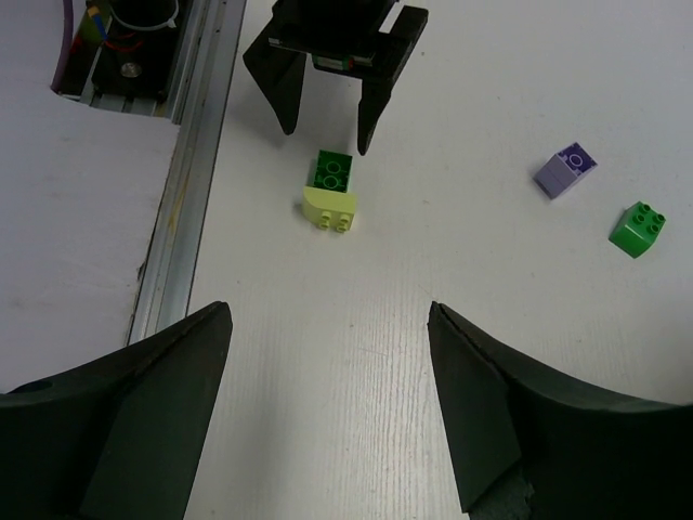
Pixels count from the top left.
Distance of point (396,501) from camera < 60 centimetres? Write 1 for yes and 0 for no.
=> 1
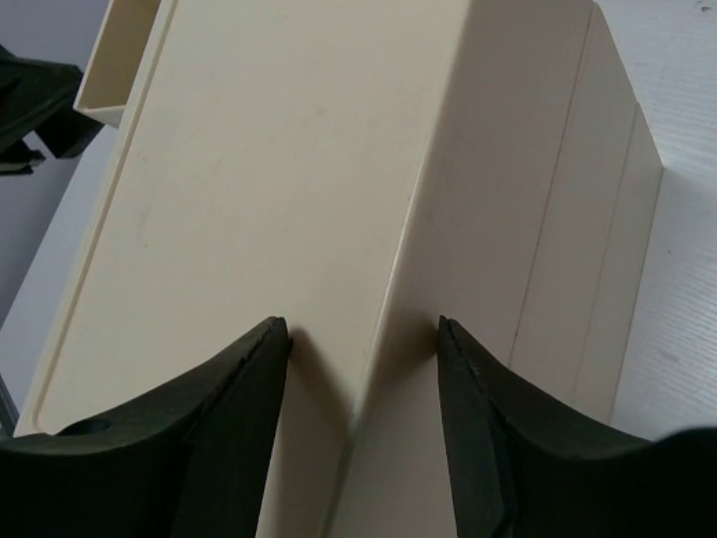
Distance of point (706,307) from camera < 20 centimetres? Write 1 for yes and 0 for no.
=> 0
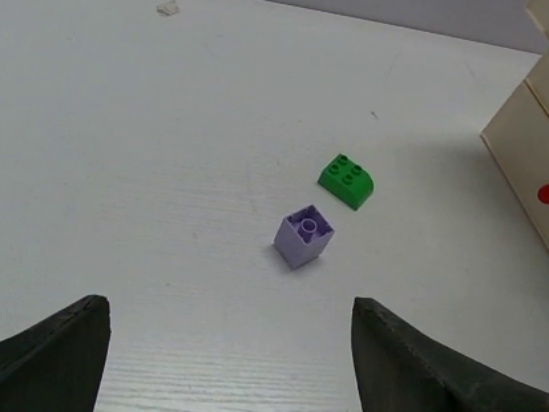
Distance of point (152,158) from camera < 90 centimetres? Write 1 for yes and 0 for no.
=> 1
